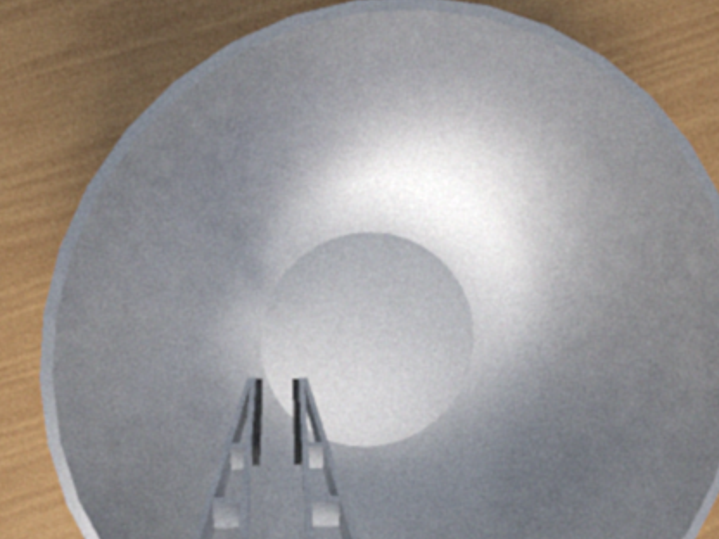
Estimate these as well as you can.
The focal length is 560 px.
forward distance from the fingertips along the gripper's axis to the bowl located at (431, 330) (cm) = 3
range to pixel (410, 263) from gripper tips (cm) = 7
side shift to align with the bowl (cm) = right 5
